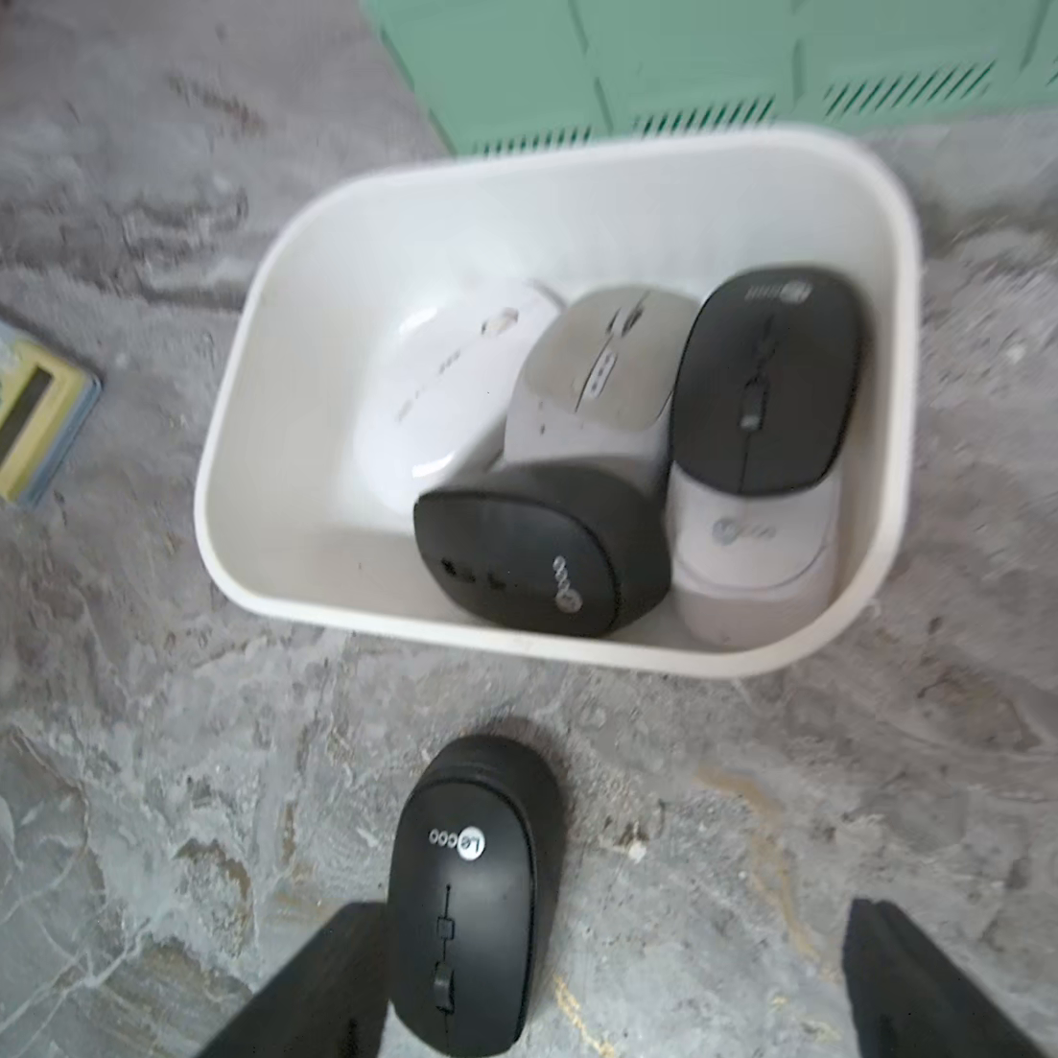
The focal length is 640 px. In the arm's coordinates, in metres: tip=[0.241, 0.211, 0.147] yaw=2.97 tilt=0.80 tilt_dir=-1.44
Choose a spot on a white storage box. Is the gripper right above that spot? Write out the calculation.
White storage box: pixel (435, 229)
Where the gripper would land: (743, 842)
Gap right in the picture: about -0.112 m
Gap up in the picture: about 0.226 m
Picture right, in the arm's axes = (cos(yaw), sin(yaw)) = (cos(2.97), sin(2.97)) = (-0.985, 0.171)
Picture up, in the arm's axes = (-sin(yaw), cos(yaw)) = (-0.171, -0.985)
Move = gap right * picture right + gap up * picture up = -0.112 * (-0.985, 0.171) + 0.226 * (-0.171, -0.985) = (0.072, -0.242) m
New position = tip + move = (0.241, 0.211) + (0.072, -0.242) = (0.313, -0.031) m
Length of the move = sqrt(0.072^2 + (-0.242)^2) = 0.252 m
Lined up (within 0.02 m)? 0.252 >= 0.02, so no
